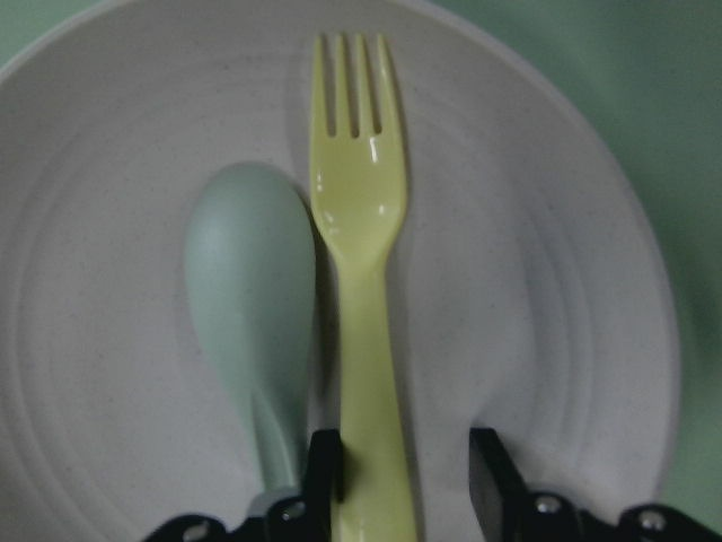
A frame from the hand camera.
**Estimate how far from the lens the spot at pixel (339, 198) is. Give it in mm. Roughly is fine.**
144 mm.

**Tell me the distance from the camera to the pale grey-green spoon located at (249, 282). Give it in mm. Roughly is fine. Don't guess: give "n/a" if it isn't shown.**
139 mm.

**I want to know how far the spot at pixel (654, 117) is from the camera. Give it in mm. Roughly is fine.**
140 mm.

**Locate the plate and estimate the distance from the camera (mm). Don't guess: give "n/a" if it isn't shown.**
(542, 282), 141 mm

